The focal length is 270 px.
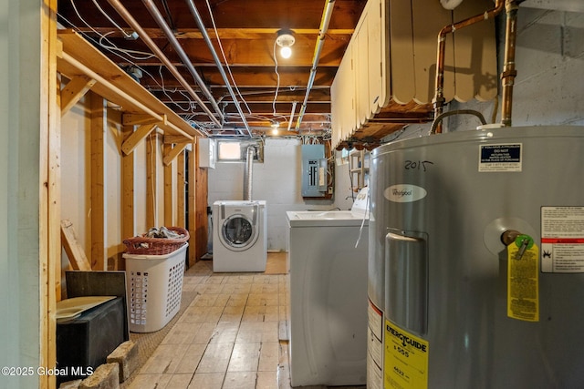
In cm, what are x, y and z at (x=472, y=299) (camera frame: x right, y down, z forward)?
(39, 23, 59)

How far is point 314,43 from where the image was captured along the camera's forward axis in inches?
85.9

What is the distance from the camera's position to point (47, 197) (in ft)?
3.95

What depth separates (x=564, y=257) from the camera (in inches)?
21.5

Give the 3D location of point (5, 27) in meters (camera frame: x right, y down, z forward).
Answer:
(-1.22, -0.71, 1.15)

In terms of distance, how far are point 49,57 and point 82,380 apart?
1.63 metres

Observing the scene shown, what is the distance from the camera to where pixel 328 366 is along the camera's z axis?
5.12 feet

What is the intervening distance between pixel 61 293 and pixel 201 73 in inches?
81.5

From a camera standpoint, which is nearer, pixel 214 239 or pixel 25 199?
pixel 25 199

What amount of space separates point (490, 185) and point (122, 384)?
6.99 feet

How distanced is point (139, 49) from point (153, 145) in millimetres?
1197

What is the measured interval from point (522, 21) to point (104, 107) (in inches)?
106

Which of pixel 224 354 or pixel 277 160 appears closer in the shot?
pixel 224 354

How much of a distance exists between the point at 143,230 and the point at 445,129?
3.01 metres

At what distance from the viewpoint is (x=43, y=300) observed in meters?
1.17

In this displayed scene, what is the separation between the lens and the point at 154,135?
3.15 m

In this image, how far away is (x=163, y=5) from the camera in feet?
5.20

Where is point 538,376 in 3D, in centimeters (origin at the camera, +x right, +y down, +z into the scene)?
(51, 38, 56)

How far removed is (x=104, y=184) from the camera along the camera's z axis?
2211mm

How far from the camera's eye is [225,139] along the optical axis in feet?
15.9

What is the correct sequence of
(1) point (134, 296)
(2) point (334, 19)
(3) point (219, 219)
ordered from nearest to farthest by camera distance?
(2) point (334, 19) < (1) point (134, 296) < (3) point (219, 219)

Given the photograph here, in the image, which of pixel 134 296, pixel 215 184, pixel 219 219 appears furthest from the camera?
pixel 215 184
